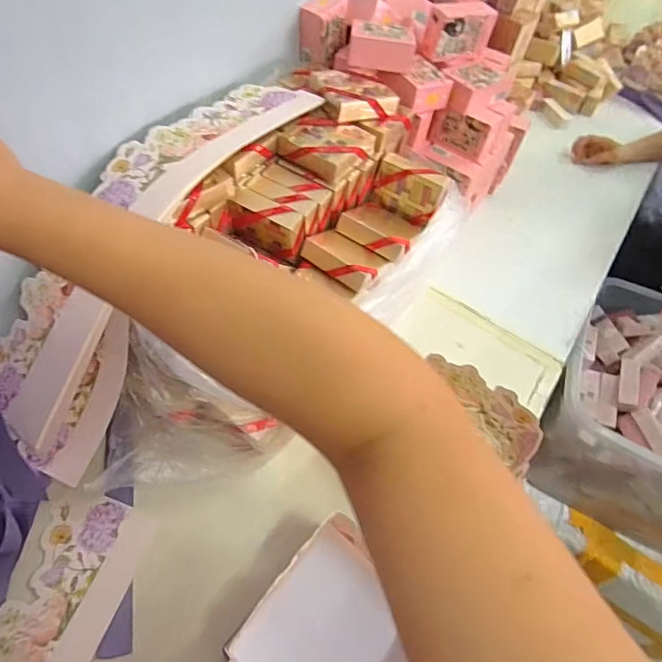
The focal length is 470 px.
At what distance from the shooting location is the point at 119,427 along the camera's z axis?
0.638 metres

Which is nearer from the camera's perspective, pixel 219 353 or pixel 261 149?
pixel 219 353

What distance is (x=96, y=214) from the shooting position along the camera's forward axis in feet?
0.638

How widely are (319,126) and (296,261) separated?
0.230 metres

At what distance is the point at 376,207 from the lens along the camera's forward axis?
83.6 centimetres

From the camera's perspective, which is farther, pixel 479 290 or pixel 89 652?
pixel 479 290

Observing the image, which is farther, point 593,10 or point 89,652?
point 593,10

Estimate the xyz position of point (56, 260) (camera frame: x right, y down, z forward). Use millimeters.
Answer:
(-122, -32, 202)

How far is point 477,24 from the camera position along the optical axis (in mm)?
828

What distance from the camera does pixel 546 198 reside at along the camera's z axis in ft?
3.716

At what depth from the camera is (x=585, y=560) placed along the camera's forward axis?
1095mm

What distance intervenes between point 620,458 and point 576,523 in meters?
0.253

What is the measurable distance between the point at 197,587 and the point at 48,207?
53.9 centimetres

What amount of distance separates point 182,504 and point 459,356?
0.497 metres

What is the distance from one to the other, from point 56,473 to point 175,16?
0.654m

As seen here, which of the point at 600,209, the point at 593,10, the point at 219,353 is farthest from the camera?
the point at 593,10

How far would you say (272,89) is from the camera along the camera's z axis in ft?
2.465

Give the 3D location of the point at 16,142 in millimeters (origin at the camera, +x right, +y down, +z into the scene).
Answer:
(-377, -226, 533)

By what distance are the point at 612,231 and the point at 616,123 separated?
509 mm

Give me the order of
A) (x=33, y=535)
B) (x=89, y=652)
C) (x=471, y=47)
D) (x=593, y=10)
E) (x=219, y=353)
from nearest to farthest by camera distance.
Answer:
(x=219, y=353)
(x=89, y=652)
(x=33, y=535)
(x=471, y=47)
(x=593, y=10)

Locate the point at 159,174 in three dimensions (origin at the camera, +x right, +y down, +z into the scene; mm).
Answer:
(-232, -210, 611)

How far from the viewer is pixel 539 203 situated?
1.116 m

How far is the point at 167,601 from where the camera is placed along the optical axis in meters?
0.579
